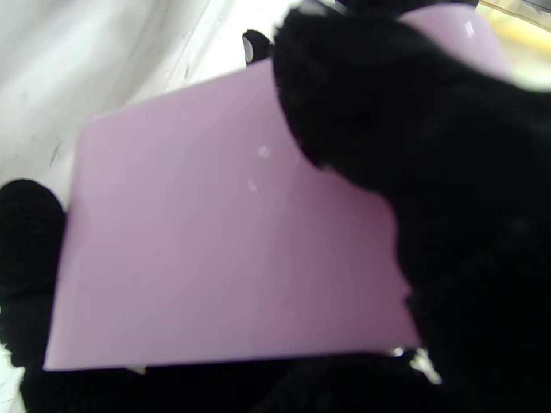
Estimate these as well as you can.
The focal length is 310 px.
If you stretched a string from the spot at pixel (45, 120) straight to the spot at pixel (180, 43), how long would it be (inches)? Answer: 5.0
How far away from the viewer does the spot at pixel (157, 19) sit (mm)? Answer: 215
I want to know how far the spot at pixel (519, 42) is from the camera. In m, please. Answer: 0.909
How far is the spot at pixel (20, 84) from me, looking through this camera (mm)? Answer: 151
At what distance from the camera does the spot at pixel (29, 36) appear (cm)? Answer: 14.4
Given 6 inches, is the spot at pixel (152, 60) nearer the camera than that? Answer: No
